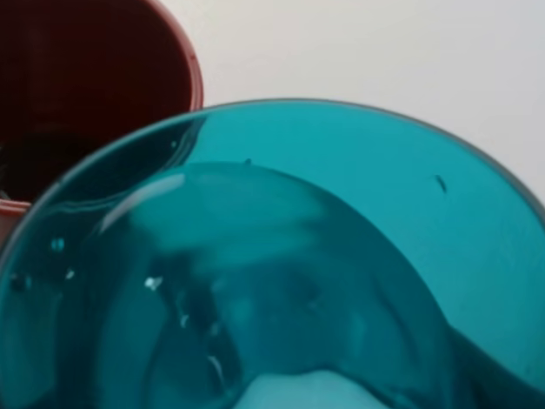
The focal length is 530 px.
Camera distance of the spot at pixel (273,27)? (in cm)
around 29.4 cm
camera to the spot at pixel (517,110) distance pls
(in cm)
around 33.0 cm
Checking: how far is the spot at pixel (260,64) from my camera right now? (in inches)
around 11.2 in
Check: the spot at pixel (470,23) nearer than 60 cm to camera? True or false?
true
